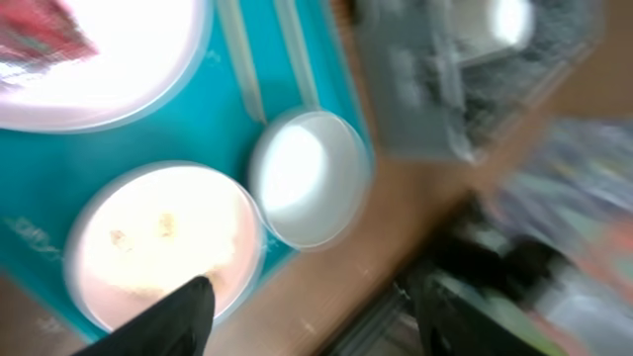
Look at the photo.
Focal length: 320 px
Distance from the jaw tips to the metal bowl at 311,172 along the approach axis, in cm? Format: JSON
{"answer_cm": 23.0}

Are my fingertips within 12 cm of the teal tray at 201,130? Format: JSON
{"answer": false}

